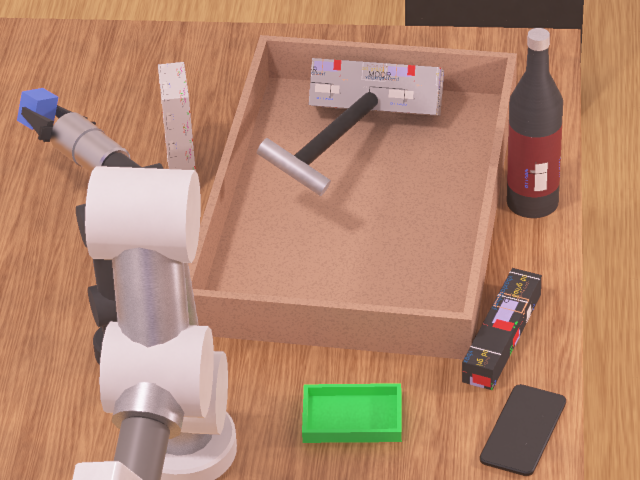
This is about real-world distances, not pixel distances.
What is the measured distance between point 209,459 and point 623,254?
5.510 feet

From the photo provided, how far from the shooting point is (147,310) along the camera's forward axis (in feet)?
8.38

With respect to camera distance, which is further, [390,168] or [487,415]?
[390,168]

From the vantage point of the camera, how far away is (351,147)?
340.5 cm

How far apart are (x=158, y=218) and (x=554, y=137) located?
0.84 meters

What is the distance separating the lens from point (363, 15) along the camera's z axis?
5004 millimetres

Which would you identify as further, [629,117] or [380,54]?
[629,117]

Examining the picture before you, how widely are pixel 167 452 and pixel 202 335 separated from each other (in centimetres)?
37.1

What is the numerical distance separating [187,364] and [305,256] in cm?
69.8

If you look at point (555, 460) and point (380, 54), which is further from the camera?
point (380, 54)

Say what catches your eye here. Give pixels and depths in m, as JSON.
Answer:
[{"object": "box", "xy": [501, 329], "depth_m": 3.042}, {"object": "hammer", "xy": [316, 146], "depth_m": 3.222}]

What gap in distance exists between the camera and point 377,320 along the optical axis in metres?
3.04

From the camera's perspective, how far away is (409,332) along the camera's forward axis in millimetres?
3040

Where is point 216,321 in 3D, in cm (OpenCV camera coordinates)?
(-14.2, 11.2, 308.7)

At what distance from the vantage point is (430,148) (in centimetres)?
339.7

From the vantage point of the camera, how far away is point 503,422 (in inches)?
116.29

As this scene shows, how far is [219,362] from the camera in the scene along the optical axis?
2.83 meters

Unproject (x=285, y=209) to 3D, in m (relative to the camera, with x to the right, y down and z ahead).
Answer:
(-0.051, -0.045, 3.302)
